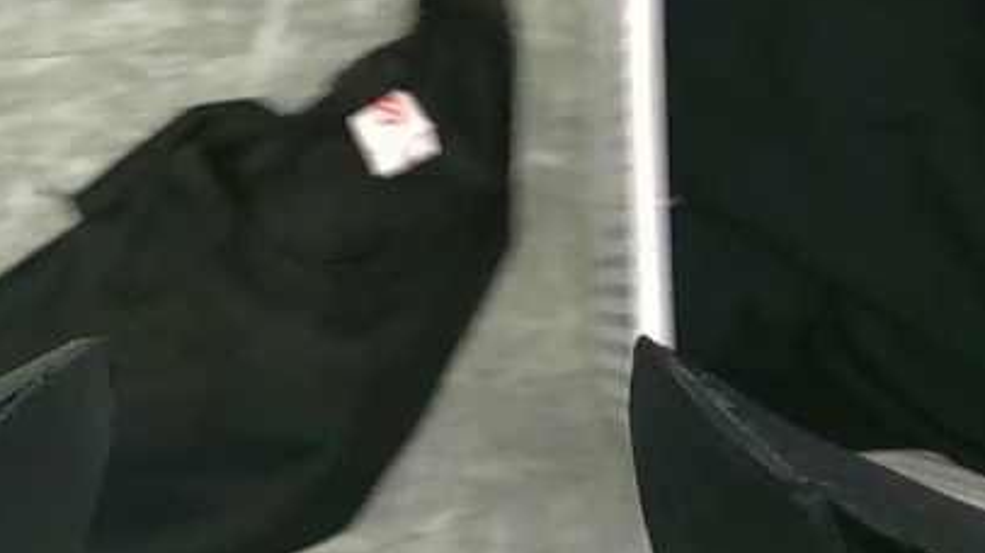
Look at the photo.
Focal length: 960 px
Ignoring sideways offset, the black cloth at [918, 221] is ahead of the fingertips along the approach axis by 18.0 centimeters.
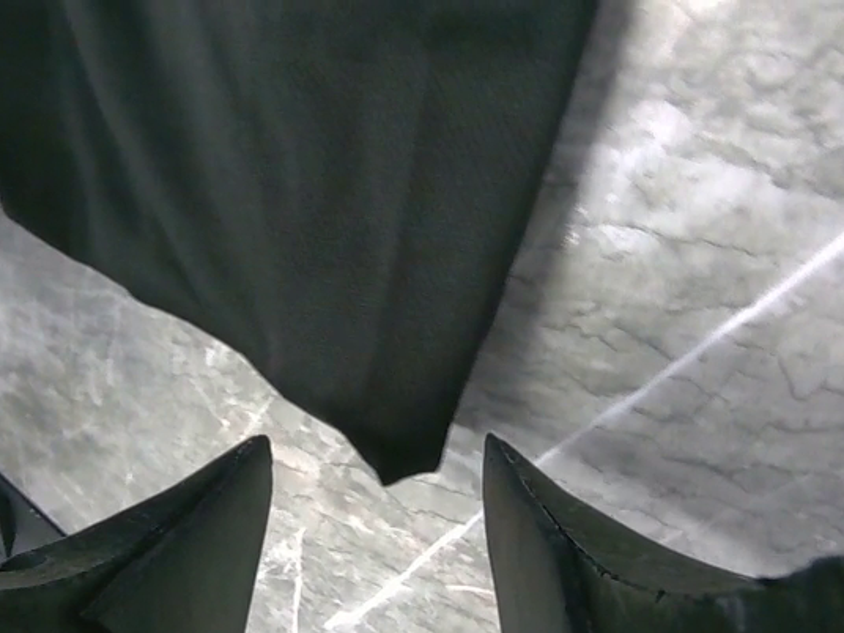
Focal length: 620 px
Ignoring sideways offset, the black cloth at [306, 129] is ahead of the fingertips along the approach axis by 4.9 centimeters.
